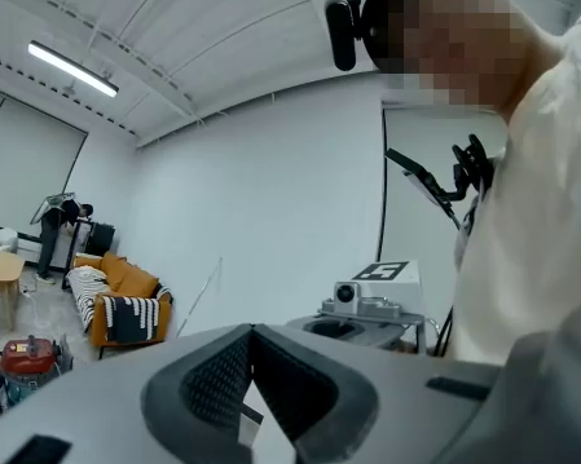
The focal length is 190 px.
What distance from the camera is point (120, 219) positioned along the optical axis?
259.1cm

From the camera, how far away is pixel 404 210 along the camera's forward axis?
4.154 feet

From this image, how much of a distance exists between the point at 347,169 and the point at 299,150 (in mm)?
426

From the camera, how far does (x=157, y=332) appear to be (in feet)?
4.518

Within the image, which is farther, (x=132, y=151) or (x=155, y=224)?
(x=132, y=151)

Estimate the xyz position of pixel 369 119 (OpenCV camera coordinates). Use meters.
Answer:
(0.621, -0.834, 1.360)

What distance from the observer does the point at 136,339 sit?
115.1 cm

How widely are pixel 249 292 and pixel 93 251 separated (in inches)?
107.67

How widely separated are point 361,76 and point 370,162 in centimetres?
89.6

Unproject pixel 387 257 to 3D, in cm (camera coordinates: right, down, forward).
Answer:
(62.4, 16.2, 123.6)

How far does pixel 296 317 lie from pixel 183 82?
2675 mm

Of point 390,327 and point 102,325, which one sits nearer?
point 390,327

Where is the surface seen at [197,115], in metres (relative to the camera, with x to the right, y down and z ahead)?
(-1.107, -1.487, 2.045)

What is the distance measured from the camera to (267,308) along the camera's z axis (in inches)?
50.55

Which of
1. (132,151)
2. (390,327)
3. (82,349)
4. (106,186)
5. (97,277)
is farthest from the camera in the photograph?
(132,151)

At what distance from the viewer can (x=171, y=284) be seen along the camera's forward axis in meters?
1.670

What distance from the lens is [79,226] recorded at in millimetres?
1695

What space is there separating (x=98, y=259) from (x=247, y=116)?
8.928ft

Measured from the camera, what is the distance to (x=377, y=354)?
2.95 inches

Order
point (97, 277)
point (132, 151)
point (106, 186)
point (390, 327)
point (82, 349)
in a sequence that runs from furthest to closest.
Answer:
point (132, 151) → point (106, 186) → point (97, 277) → point (82, 349) → point (390, 327)

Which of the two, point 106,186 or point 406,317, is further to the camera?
point 106,186

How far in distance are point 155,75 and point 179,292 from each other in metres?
2.450

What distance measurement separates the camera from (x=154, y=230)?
2021 millimetres
